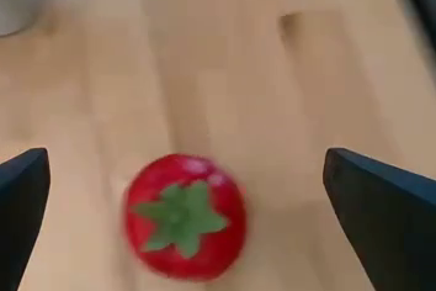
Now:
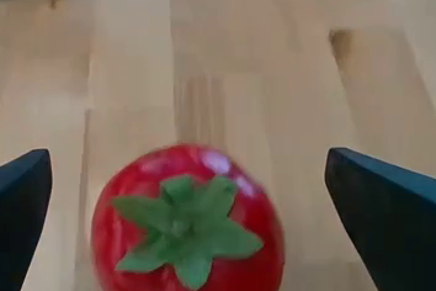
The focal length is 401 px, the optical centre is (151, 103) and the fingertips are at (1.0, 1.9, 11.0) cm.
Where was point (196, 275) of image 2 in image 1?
[191, 248]
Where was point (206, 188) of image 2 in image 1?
[190, 190]
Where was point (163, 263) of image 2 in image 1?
[169, 243]
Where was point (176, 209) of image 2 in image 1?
[173, 206]
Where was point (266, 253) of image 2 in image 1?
[233, 226]
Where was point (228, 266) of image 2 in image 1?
[210, 237]
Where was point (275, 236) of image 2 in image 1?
[241, 213]
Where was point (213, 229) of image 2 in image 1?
[198, 216]
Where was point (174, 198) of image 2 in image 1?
[171, 199]
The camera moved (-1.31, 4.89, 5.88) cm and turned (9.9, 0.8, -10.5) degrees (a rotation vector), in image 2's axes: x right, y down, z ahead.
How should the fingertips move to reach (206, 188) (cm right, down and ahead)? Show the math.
In image 1: (190, 190)
Lens distortion: small
Corrected for the turn = (190, 190) rotated by (-9.9, -0.8, 10.5) degrees = (162, 271)
Parallax in y = 271 - 188 = 83 px
Pixels from centre = 271 - 103 = 168 px
Depth = (focal length × move down - pixels from centre × move ahead) / parallax = (401 × 4.89 - 168 × 5.88) / 83 = (1960.89 - 987.84) / 83 = 973.05 / 83 = 11.7 cm
Right of the camera = (x - centre x) × depth / focal length = (206 - 151) × 11.7 / 401 = 1.6 cm
Down from the camera = (y - centre y) × depth / focal length = (188 - 103) × 11.7 / 401 = 2.5 cm
From the fingertips = (right, down, depth) - fingertips = (1.6, 2.5, 11.7) - (1.0, 1.9, 11.0) = (0.6, 0.6, 0.7) cm
Between the fingers? maybe
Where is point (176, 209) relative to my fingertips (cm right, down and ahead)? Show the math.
In image 1: (173, 206)
Lens distortion: small
Corrected for the turn = (173, 206) rotated by (-9.9, -0.8, 10.5) degrees = (142, 286)
Parallax in y = 286 - 209 = 77 px
Pixels from centre = 286 - 103 = 183 px
Depth = (focal length × move down - pixels from centre × move ahead) / parallax = (401 × 4.89 - 183 × 5.88) / 77 = (1960.89 - 1076.04) / 77 = 884.85 / 77 = 11.5 cm
Right of the camera = (x - centre x) × depth / focal length = (176 - 151) × 11.5 / 401 = 0.7 cm
Down from the camera = (y - centre y) × depth / focal length = (209 - 103) × 11.5 / 401 = 3.0 cm
From the fingertips = (right, down, depth) - fingertips = (0.7, 3.0, 11.5) - (1.0, 1.9, 11.0) = (-0.3, 1.1, 0.5) cm
Between the fingers? maybe
